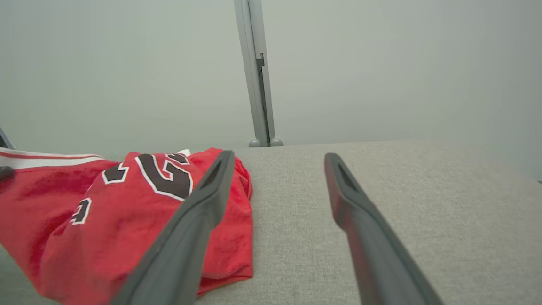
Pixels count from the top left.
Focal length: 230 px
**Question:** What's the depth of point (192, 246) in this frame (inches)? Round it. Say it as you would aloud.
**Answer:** three inches

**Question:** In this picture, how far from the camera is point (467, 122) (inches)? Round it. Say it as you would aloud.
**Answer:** twenty-four inches

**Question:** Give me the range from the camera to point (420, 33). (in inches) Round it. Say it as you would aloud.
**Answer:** twenty-one inches

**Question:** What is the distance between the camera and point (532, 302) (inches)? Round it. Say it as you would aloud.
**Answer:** six inches

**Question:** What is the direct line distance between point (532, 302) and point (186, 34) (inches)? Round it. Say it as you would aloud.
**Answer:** thirty inches

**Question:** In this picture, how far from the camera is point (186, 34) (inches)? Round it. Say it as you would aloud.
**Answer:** twenty-four inches

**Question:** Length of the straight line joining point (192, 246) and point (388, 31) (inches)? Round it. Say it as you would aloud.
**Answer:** twenty-six inches

